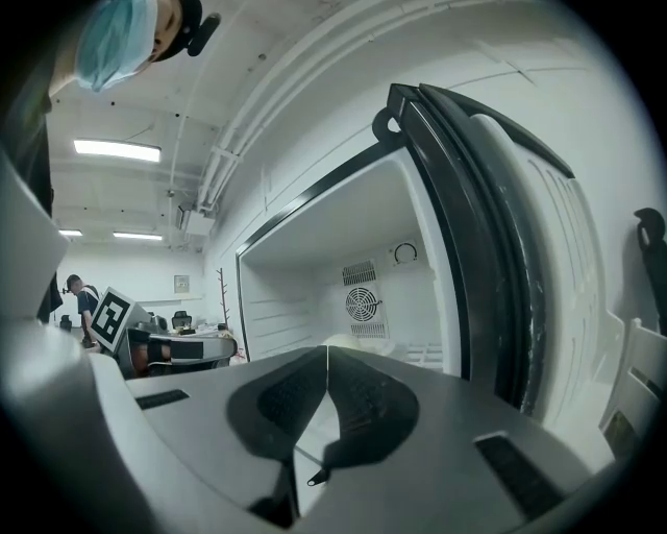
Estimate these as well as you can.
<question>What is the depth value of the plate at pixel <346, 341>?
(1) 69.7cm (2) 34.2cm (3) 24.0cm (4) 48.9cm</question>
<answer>3</answer>
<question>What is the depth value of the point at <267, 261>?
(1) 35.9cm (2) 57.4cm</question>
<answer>1</answer>
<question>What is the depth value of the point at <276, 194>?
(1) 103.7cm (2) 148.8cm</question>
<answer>2</answer>
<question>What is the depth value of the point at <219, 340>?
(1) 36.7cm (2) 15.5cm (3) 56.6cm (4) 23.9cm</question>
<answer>2</answer>
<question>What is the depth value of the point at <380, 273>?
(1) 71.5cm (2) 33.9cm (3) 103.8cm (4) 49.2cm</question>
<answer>2</answer>
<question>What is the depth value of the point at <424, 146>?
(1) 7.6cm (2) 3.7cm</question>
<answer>1</answer>
